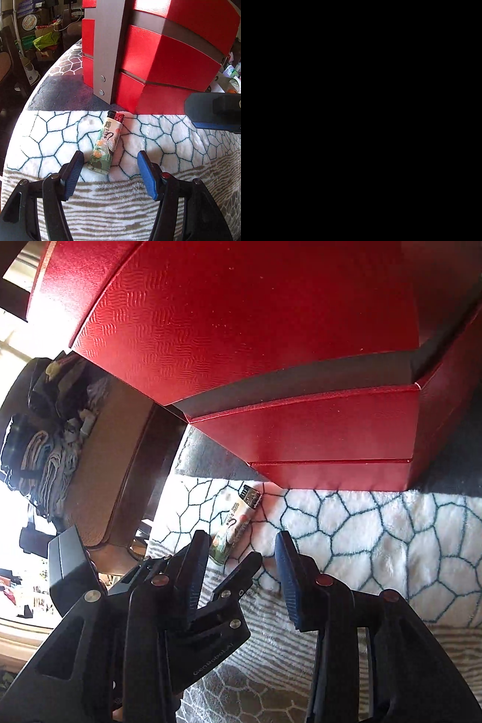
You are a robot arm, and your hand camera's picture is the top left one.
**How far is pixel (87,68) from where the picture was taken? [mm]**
roughly 160 millimeters

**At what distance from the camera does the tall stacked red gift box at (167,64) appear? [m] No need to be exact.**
roughly 0.10 meters

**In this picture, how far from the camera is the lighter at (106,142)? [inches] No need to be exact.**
roughly 5 inches

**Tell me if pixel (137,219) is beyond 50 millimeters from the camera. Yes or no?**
yes

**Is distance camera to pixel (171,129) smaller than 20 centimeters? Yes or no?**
yes

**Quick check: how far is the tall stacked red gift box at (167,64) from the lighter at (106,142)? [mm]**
roughly 106 millimeters

